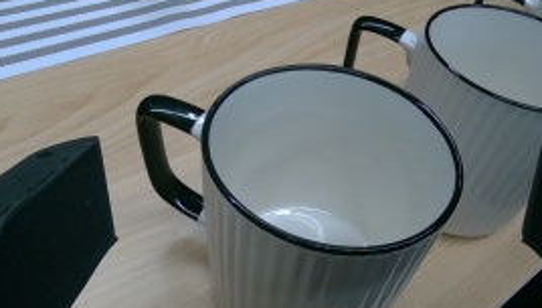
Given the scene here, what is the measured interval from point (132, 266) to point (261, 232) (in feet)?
0.388

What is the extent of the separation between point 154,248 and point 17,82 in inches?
6.71

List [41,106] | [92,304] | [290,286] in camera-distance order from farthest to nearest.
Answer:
[41,106] → [92,304] → [290,286]

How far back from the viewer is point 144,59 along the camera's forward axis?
33.5 centimetres

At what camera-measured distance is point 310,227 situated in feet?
0.720

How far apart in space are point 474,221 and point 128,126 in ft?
0.698

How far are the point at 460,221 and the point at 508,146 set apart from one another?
0.060m

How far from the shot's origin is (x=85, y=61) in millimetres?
327

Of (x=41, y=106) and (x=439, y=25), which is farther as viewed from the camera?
(x=41, y=106)

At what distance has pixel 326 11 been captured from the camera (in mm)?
413

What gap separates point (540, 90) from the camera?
0.217m

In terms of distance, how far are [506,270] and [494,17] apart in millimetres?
134

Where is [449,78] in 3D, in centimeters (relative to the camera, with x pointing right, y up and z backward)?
(7.6, 3.2, -18.4)

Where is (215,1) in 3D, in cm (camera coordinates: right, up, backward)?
(-5.0, 13.9, -40.5)

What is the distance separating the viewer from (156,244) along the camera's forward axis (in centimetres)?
22.5

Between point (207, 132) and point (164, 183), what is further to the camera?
point (164, 183)

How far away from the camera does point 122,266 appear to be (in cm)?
21.5

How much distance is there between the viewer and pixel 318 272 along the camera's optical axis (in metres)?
0.126

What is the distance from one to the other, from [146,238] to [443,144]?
0.153 meters

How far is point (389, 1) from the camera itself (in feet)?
1.436

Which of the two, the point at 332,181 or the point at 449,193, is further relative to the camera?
the point at 332,181

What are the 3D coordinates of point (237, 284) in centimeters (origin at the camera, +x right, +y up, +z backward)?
(-1.2, -4.6, -15.4)

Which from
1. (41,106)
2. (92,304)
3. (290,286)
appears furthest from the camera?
(41,106)
